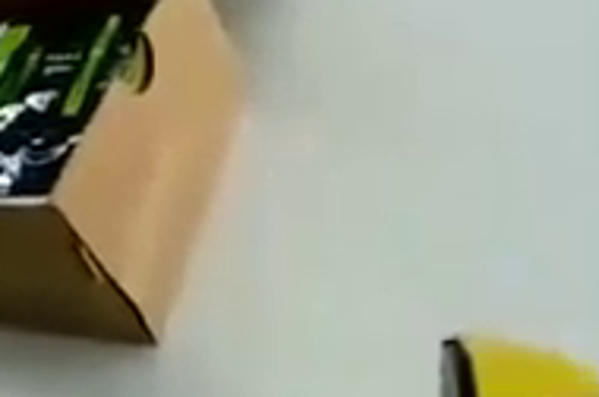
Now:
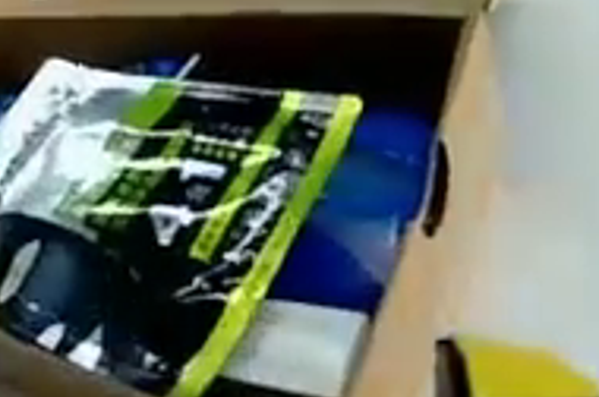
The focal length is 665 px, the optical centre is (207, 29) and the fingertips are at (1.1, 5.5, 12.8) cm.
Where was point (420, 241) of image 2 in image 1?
[127, 94]
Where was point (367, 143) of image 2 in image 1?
[116, 59]
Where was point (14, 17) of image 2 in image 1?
out of view
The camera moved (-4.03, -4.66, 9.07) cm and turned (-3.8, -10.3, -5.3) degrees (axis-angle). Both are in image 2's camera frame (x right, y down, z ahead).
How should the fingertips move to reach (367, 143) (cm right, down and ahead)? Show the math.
Match in image 1: (116, 59)
Lens distortion: small
With the camera's turn undone = (116, 59) rotated by (3.8, 10.3, 5.3) degrees = (236, 12)
Disparity in x = 236 - 367 = -131 px
Pixels from centre = 236 - 207 = 29 px
Depth = (focal length × move right - pixels from centre × move ahead) / disparity = (665 × (-4.03) - 29 × 9.07) / (-131) = (-2679.95 - 263.03) / (-131) = -2942.98 / (-131) = 22.5 cm
Right of the camera = (x - centre x) × depth / focal length = (367 - 207) × 22.5 / 665 = 5.4 cm
Down from the camera = (y - centre y) × depth / focal length = (143 - 29) × 22.5 / 665 = 3.9 cm
Offset = (right, down, depth) - fingertips = (5.4, 3.9, 22.5) - (1.1, 5.5, 12.8) = (4.3, -1.6, 9.7) cm
Would the fingertips close on that exact spot? no
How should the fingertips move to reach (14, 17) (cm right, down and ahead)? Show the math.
Match in image 1: out of view, so can't triangulate
Depth ≈ 34.6 cm
Right of the camera ≈ -10.4 cm
Down from the camera ≈ -0.7 cm
Offset = (right, down, depth) - fingertips = (-10.4, -0.7, 34.6) - (1.1, 5.5, 12.8) = (-11.5, -6.2, 21.8) cm
Would the fingertips close on that exact spot? no
